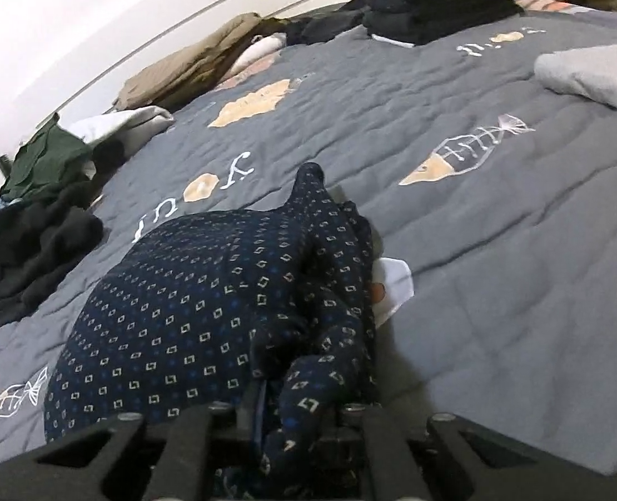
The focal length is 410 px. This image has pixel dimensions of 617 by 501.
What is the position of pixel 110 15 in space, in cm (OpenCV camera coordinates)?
(-84.3, -105.8, 145.1)

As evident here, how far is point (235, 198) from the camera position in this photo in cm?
49.1

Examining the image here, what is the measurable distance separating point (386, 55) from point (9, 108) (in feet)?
6.05

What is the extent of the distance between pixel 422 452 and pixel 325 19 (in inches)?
56.20

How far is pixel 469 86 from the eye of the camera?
17.69 inches

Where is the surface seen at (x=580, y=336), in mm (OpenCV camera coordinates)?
(135, 39, 169)

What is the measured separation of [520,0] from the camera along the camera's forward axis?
743 mm

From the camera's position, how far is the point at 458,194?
297mm

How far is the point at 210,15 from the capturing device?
59.19 inches

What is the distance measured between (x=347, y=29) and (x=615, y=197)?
3.664ft

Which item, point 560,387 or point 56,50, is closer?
point 560,387

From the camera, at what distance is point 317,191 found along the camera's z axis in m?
0.30

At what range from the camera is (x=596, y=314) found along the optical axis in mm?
172

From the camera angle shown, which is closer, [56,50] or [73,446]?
[73,446]

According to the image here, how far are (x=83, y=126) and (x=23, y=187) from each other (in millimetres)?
254

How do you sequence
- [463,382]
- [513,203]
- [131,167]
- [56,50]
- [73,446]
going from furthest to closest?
[56,50] > [131,167] > [513,203] > [463,382] > [73,446]

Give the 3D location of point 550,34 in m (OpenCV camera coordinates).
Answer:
(0.383, -0.352, 0.507)

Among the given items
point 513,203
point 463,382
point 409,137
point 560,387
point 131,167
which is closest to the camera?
point 560,387

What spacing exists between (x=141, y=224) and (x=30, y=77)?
63.80 inches

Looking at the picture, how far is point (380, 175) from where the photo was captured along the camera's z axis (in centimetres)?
37.4

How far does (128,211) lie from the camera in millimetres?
669

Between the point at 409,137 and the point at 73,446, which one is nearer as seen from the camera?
the point at 73,446

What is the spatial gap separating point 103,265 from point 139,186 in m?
0.29
